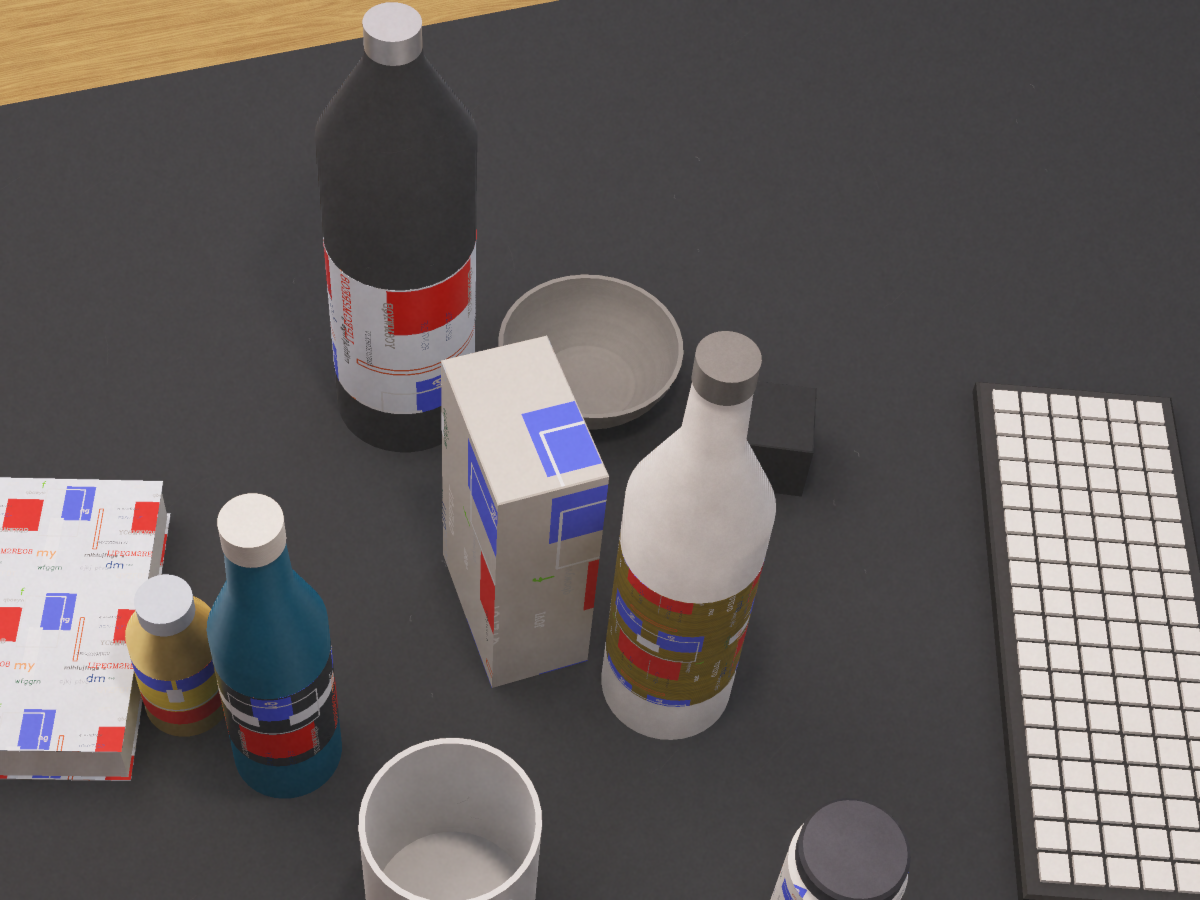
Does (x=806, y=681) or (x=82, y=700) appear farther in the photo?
(x=806, y=681)

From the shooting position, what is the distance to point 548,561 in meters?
0.953

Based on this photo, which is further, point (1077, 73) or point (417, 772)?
point (1077, 73)

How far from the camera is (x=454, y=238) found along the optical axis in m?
1.002

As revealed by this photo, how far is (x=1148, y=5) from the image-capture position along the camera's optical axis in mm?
1447

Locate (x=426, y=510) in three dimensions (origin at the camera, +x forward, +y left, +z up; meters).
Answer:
(1.115, 0.107, -0.037)

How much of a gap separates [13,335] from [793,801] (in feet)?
1.915

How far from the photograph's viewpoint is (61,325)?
3.880 feet

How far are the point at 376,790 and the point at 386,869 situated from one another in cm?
9.9

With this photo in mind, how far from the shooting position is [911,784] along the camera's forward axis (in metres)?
1.026

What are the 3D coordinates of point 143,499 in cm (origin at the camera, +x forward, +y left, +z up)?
(106.4, 26.9, -2.9)

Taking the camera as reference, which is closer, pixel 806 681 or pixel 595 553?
pixel 595 553

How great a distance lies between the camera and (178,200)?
1.255m

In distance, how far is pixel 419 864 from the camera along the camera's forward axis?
38.37 inches

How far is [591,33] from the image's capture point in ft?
4.541

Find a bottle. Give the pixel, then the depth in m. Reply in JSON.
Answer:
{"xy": [690, 555], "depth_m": 0.881}

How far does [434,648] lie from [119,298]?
0.341 meters

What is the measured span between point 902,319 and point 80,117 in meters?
0.602
